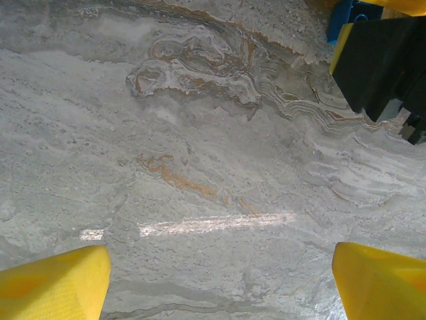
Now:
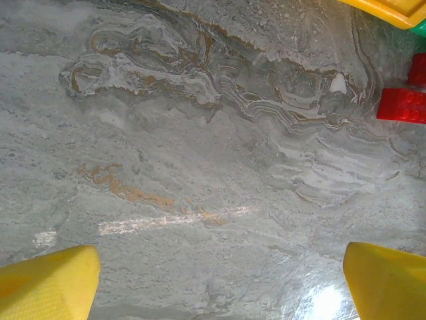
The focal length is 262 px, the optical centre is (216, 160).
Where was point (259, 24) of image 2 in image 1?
[298, 30]
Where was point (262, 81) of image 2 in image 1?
[300, 82]
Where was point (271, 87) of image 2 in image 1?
[308, 87]
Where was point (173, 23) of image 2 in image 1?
[220, 32]
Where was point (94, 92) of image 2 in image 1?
[153, 92]
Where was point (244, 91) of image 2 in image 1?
[283, 91]
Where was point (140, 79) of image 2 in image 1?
[191, 81]
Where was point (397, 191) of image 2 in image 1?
out of view
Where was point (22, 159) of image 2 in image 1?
[94, 148]
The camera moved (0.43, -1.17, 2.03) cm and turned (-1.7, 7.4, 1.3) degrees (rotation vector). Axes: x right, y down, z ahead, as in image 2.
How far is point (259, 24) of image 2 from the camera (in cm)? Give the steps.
Match in image 1: (298, 30)
Lens distortion: small
Corrected for the turn = (298, 30) rotated by (1.7, -7.4, -1.3) degrees = (260, 23)
Disparity in x = 260 - 259 = 1 px, too small to triangulate
Depth ≈ 19.7 cm
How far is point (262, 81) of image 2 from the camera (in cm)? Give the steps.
Match in image 1: (300, 82)
Lens distortion: small
Corrected for the turn = (300, 82) rotated by (1.7, -7.4, -1.3) degrees = (263, 75)
Disparity in y = 75 - 81 = -6 px, too small to triangulate
Depth ≈ 21.0 cm
